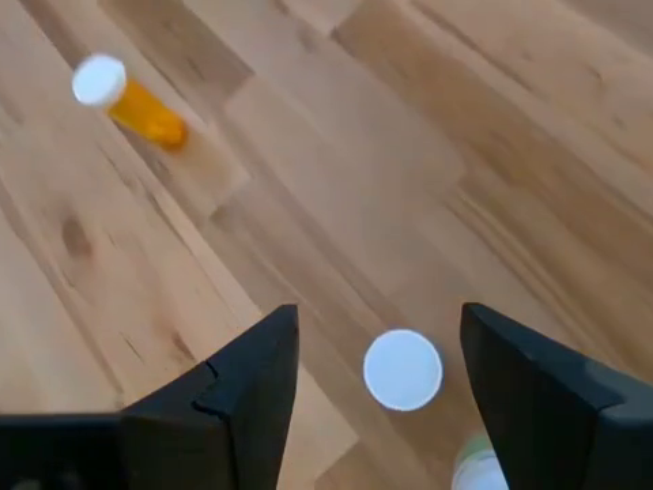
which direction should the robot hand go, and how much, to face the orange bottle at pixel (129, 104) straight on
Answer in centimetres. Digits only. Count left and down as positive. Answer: 12.1, -4.5
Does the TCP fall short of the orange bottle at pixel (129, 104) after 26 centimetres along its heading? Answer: no
